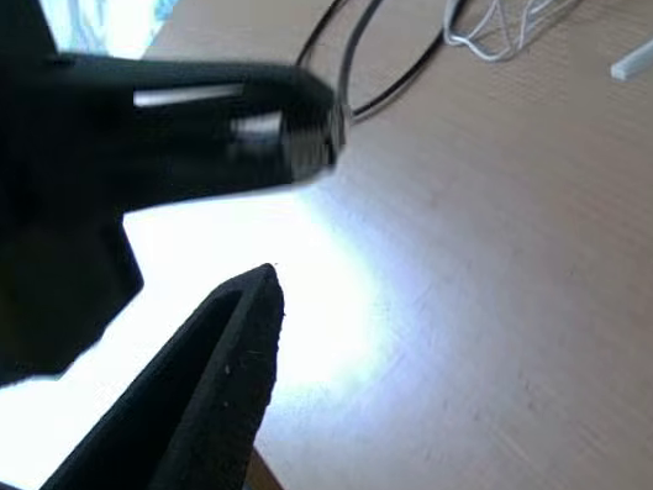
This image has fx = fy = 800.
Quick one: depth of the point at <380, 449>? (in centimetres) roughly 52.6 centimetres
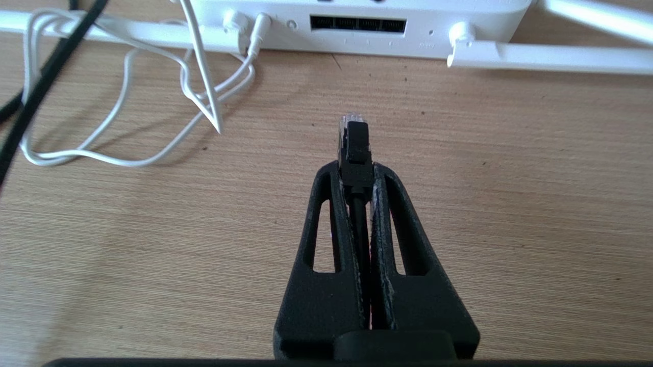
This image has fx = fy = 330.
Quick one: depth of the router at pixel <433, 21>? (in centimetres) roughly 17.9 centimetres
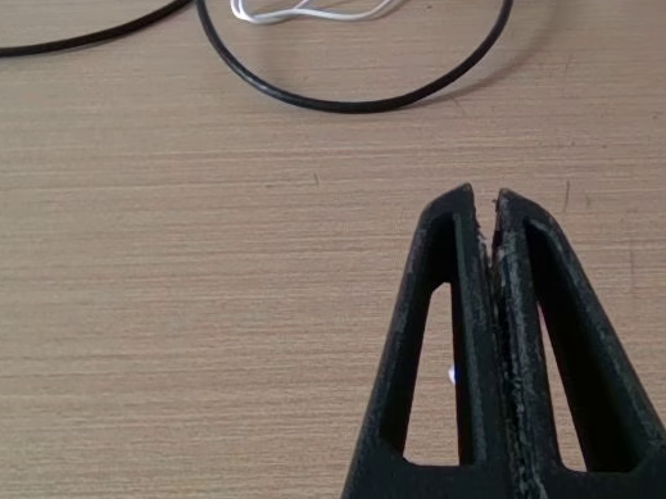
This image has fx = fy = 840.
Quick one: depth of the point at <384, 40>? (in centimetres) roughly 45.6 centimetres
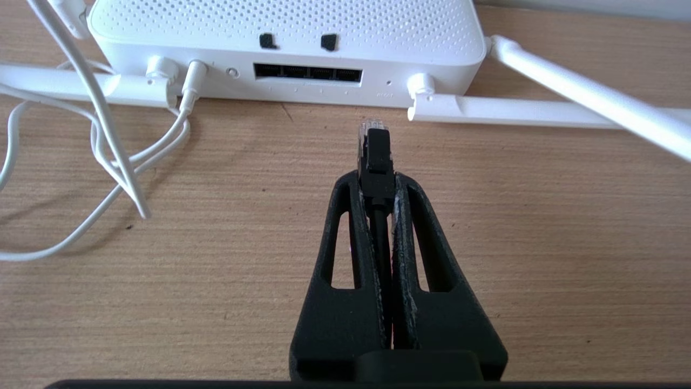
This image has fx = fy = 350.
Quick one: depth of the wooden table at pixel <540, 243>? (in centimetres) roughly 16.1 centimetres
